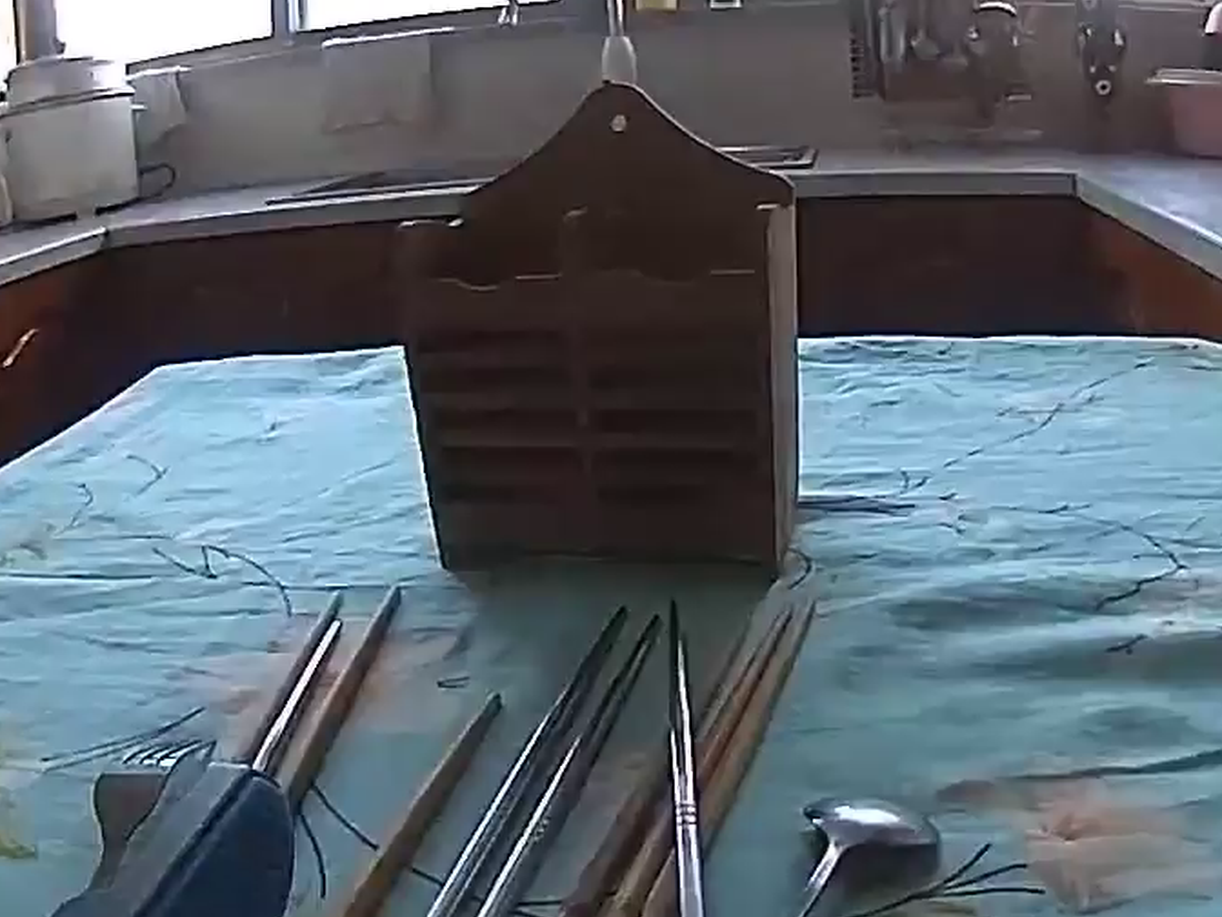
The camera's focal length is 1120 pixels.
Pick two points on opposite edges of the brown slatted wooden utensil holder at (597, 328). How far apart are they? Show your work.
True size ≈ 19.0 cm
Edge pixels: (594, 90), (603, 557)
Size in the image = √((603 − 594)² + (557 − 90)²) = 467 px
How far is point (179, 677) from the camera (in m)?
0.352
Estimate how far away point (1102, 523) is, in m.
0.445
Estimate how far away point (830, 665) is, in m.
0.356
